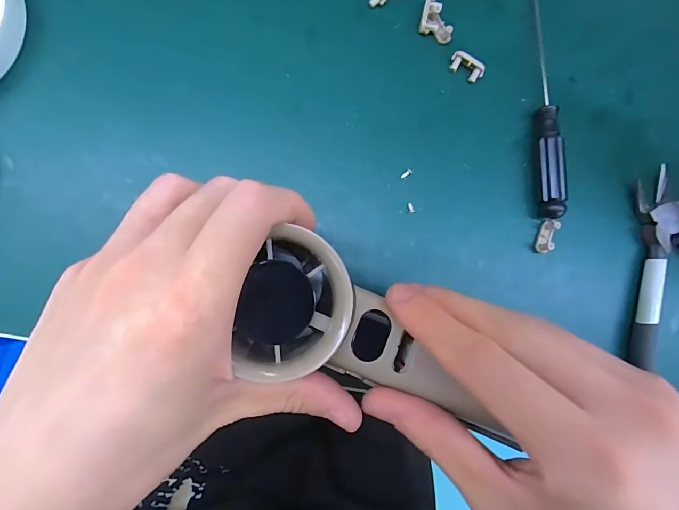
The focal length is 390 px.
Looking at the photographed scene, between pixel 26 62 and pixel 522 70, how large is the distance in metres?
0.251

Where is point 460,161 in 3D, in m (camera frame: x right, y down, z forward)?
(0.066, -0.051, 0.211)

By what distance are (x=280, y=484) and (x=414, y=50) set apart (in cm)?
32.0

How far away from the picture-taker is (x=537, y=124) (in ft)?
0.699

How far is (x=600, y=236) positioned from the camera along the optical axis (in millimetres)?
222

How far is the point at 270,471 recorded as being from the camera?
0.307 m

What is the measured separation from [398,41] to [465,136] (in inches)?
2.46

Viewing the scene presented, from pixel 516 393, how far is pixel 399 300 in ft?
0.171

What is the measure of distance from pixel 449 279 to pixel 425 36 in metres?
0.133

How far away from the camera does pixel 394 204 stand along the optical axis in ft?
0.678

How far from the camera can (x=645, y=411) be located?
11.3 centimetres

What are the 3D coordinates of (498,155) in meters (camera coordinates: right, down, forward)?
(0.087, -0.055, 0.212)

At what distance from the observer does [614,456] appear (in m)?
0.102

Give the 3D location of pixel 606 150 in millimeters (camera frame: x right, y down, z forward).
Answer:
(158, -62, 229)

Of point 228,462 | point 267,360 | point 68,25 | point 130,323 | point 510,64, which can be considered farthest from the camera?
point 228,462

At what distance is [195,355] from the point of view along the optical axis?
0.387ft

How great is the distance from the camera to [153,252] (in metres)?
0.128

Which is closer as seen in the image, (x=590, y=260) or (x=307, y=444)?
(x=590, y=260)

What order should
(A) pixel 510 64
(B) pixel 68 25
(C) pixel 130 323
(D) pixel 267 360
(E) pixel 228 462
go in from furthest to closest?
(E) pixel 228 462, (A) pixel 510 64, (B) pixel 68 25, (D) pixel 267 360, (C) pixel 130 323

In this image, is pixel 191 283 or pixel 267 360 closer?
pixel 191 283

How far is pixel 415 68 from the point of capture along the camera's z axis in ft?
0.692

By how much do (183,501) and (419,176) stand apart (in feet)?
0.914

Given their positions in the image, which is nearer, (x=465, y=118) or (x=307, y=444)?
(x=465, y=118)
